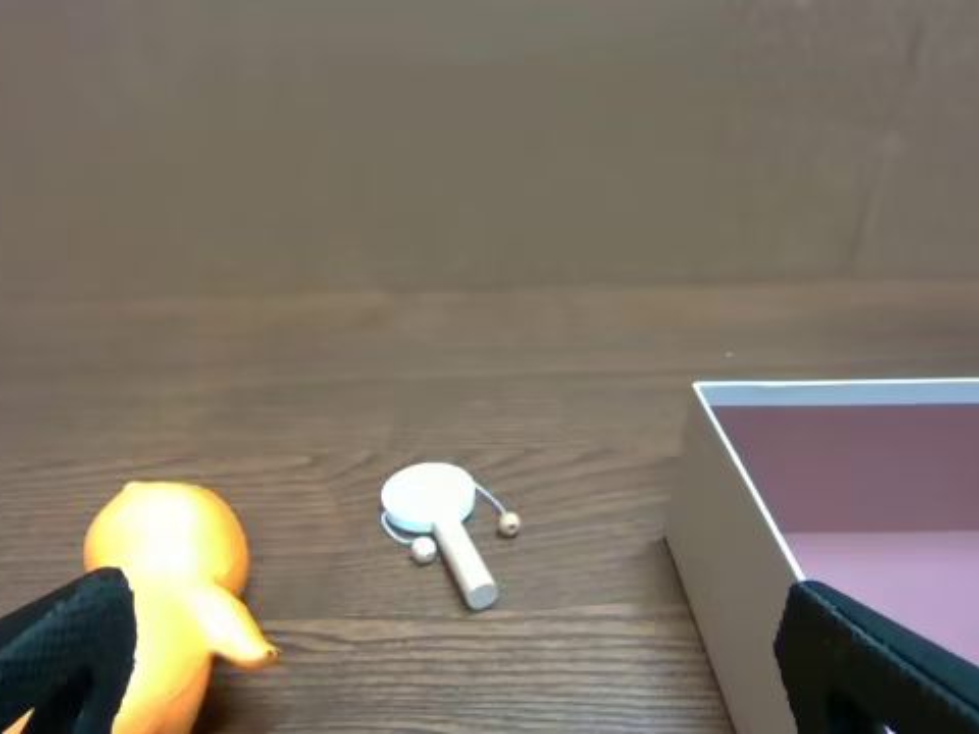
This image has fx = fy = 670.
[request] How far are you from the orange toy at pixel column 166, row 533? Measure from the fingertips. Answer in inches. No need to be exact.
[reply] 8 in
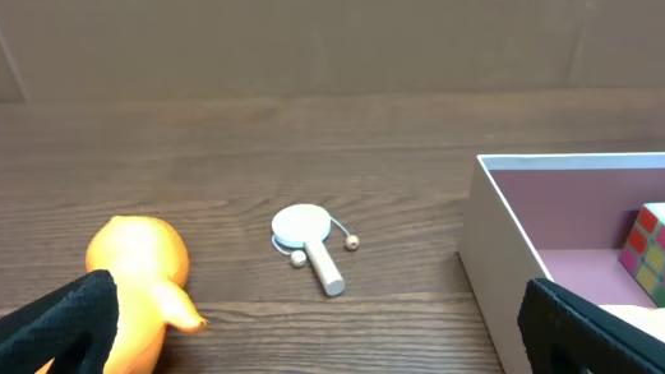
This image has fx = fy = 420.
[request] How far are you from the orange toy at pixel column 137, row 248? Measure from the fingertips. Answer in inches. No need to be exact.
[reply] 8 in
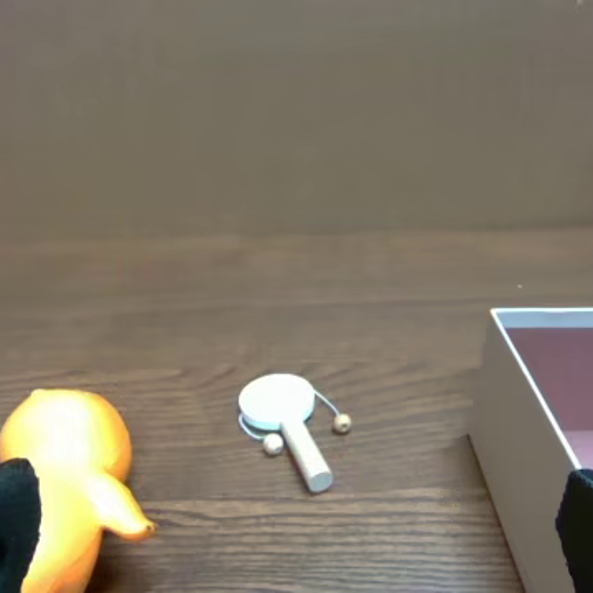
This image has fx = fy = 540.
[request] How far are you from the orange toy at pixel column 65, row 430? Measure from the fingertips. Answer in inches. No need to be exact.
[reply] 8 in
